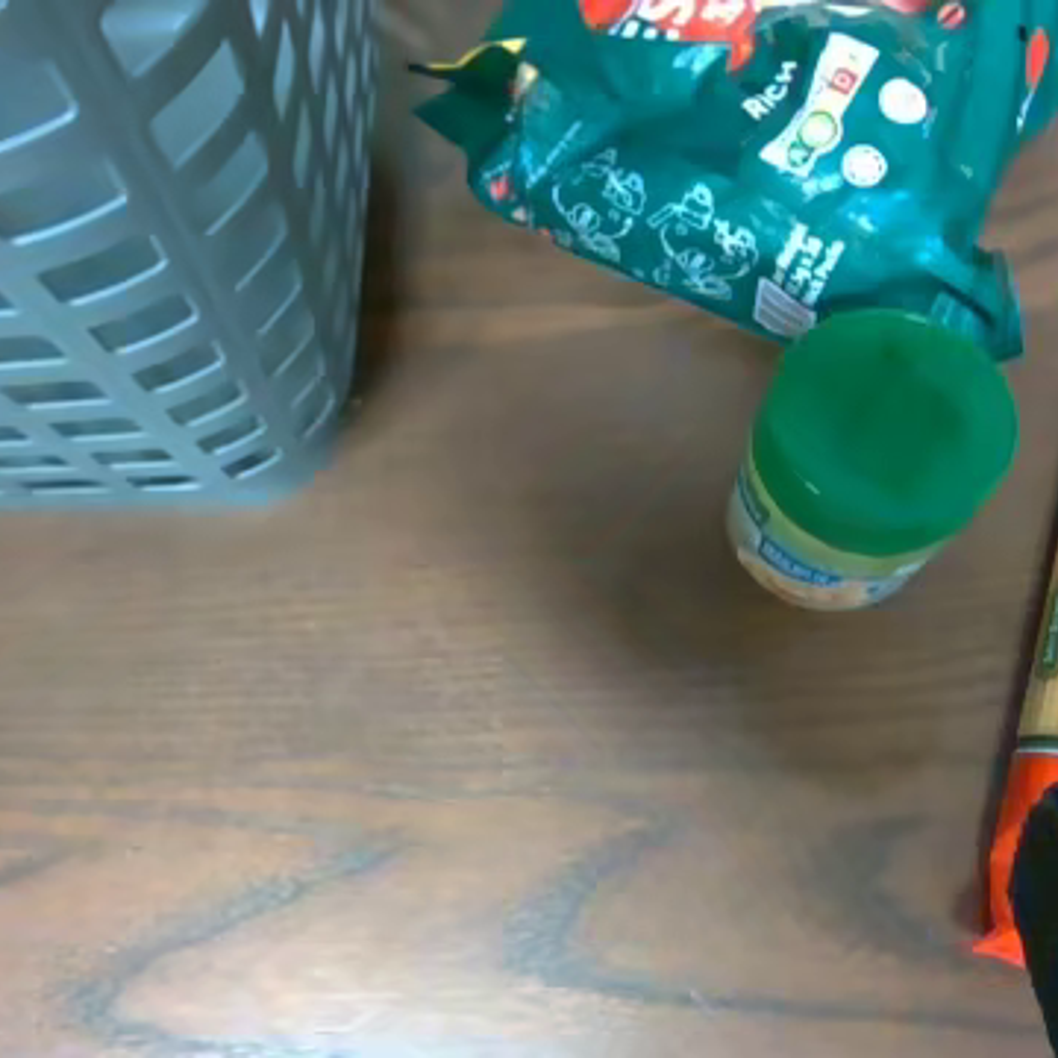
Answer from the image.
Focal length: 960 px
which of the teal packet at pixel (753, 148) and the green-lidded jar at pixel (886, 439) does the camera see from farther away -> The teal packet.
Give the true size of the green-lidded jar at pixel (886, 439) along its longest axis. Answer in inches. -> 3.6in.
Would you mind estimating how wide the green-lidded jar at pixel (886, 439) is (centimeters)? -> 6.0cm.
